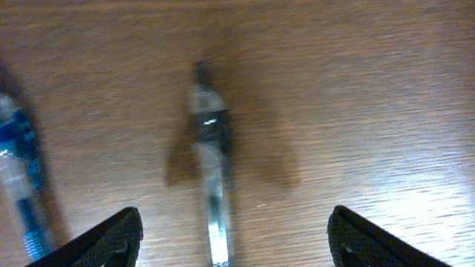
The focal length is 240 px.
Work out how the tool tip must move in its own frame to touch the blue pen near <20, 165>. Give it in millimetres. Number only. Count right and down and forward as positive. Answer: [-98, -12, +19]
